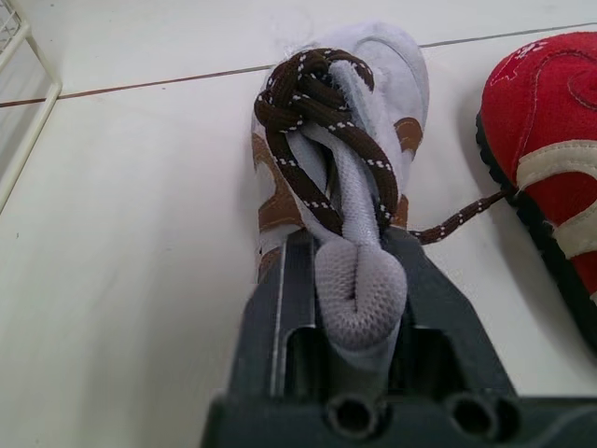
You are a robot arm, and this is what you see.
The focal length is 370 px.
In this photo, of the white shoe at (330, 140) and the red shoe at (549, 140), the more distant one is the red shoe.
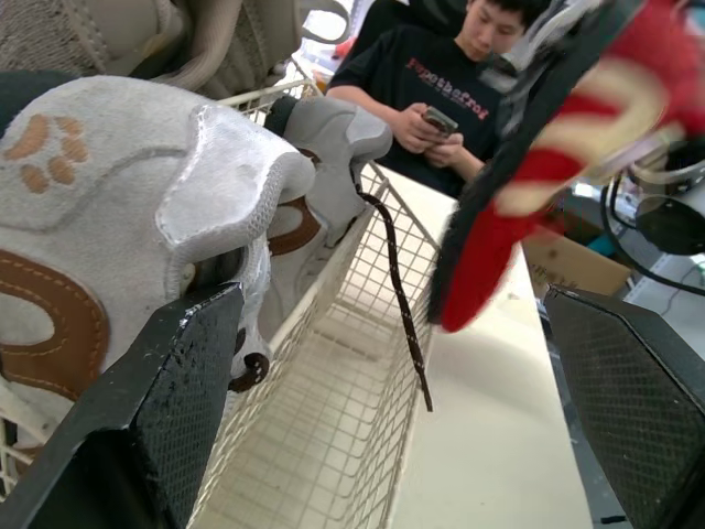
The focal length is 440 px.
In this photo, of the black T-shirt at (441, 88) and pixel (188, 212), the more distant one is the black T-shirt at (441, 88).
